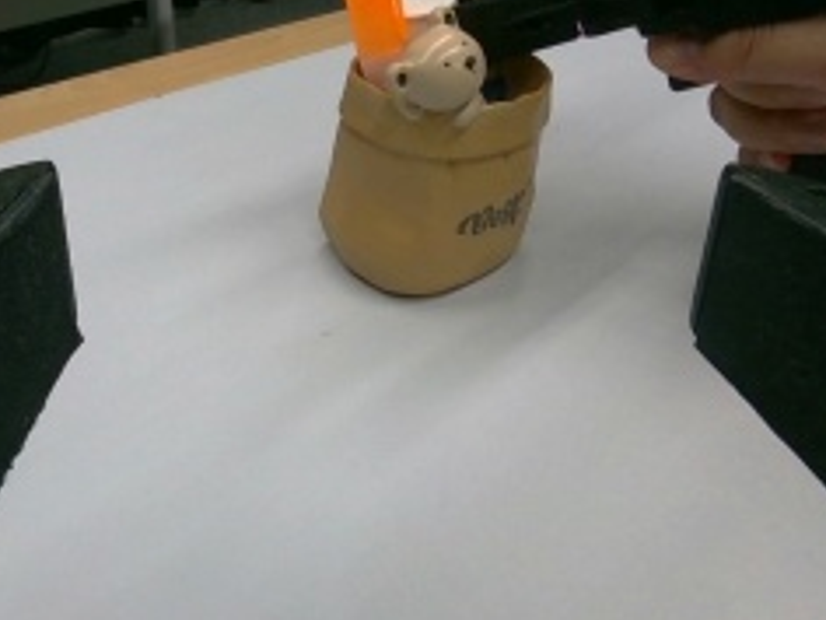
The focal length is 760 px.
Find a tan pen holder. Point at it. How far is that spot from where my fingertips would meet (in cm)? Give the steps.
Where the fingertips would meet: at (396, 253), depth ≈ 11.2 cm
Tan pen holder: at (428, 190), depth ≈ 26.7 cm
Forward = object depth - fingertip depth = 26.7 - 11.2 = 15.5 cm
Right of the fingertips ≈ 2.5 cm
Down from the fingertips ≈ -1.9 cm
Straight-line distance = sqrt(forward^2 + right^2 + down^2) = sqrt(15.5^2 + 2.5^2 + (-1.9)^2) = 15.8 cm
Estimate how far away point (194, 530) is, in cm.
20.9
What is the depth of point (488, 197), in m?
0.275
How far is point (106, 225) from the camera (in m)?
0.331
